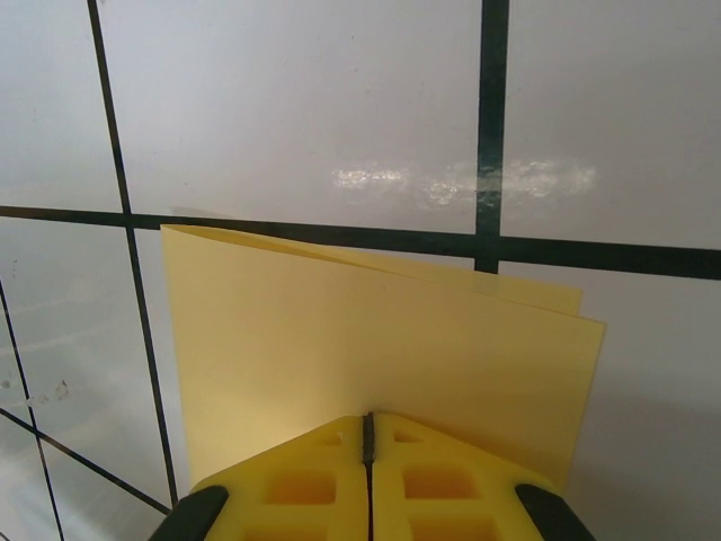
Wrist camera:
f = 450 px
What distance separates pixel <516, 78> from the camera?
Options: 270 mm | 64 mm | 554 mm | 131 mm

64 mm

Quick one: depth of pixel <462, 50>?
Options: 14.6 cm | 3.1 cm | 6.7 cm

6.7 cm

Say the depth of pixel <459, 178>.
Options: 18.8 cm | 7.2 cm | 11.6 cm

7.2 cm

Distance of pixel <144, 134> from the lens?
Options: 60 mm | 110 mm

110 mm

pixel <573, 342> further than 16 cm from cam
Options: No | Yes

No

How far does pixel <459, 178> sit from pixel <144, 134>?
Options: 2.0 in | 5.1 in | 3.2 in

3.2 in

